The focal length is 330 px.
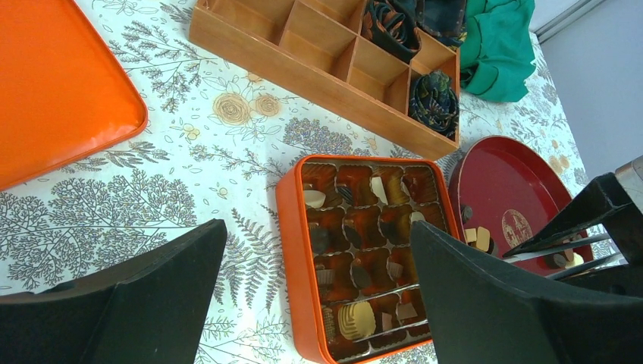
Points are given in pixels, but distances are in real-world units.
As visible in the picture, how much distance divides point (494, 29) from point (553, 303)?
60.1 cm

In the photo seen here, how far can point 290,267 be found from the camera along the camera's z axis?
0.30 meters

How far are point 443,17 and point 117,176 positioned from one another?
46.8 cm

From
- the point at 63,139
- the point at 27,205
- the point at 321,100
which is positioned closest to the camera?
the point at 27,205

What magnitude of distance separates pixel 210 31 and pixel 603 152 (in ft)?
2.70

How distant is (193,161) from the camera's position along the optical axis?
0.31 meters

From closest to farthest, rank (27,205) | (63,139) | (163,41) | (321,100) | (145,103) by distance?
(27,205) → (63,139) → (145,103) → (163,41) → (321,100)

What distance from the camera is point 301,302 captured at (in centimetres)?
28.0

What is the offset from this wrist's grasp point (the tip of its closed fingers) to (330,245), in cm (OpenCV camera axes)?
(1.0, 3.9, 16.4)

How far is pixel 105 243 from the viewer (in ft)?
0.84

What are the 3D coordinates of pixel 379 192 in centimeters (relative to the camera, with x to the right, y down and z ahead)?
(6.3, 0.8, 36.6)

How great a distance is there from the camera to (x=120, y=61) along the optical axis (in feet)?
1.01

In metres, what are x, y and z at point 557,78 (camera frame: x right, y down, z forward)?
(0.580, -0.264, 0.796)

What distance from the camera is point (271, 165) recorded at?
346 mm

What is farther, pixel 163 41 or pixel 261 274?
pixel 163 41

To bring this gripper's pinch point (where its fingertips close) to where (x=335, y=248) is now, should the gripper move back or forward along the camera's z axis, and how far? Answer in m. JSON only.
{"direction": "forward", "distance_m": 0.166}

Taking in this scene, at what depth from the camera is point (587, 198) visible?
0.695 ft

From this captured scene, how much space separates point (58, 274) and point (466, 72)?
0.58 meters

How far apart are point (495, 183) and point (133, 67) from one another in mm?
507

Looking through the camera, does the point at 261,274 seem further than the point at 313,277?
Yes

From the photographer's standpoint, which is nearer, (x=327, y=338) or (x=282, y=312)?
(x=327, y=338)

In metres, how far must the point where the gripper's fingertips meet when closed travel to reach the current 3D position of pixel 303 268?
0.14

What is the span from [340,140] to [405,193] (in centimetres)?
10.2

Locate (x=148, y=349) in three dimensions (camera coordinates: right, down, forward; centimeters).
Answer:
(-4.5, 4.2, 8.4)

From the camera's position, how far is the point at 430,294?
12.3cm

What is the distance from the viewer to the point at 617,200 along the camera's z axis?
7.77 inches

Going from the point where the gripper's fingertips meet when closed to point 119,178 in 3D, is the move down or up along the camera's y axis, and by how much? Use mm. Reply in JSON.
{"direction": "up", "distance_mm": 25}
